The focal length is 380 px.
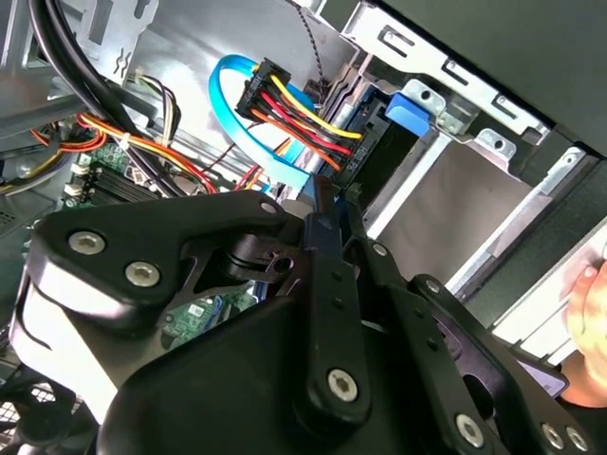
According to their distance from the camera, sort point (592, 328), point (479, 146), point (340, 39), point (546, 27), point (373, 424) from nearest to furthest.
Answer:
point (373, 424) → point (546, 27) → point (479, 146) → point (340, 39) → point (592, 328)

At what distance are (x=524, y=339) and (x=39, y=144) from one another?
0.492 metres

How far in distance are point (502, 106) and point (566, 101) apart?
0.78 inches

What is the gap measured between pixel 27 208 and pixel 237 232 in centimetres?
29.8

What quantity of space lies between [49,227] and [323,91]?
0.721ft

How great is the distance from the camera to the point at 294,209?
0.127 metres

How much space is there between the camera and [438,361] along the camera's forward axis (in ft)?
0.258

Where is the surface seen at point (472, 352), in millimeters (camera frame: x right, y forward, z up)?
(46, 100, -34)

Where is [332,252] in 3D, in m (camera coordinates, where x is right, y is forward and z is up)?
(0.008, 0.104, -0.008)

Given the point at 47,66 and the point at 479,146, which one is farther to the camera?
the point at 47,66

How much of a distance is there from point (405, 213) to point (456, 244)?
94 mm

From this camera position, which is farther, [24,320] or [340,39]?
[340,39]

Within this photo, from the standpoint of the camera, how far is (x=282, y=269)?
11.1 centimetres

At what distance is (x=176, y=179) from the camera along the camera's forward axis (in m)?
0.290

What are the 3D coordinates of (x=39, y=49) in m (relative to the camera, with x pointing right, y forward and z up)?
(-0.140, 0.198, 0.094)

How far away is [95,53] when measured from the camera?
0.748ft

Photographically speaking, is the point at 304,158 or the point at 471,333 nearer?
the point at 471,333

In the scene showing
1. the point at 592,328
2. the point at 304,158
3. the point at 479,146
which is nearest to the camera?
the point at 479,146

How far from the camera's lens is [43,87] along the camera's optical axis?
0.218 m

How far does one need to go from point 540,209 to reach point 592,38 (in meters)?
0.061

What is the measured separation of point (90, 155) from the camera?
304 millimetres

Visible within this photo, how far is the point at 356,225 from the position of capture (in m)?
0.131

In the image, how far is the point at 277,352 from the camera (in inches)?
2.87
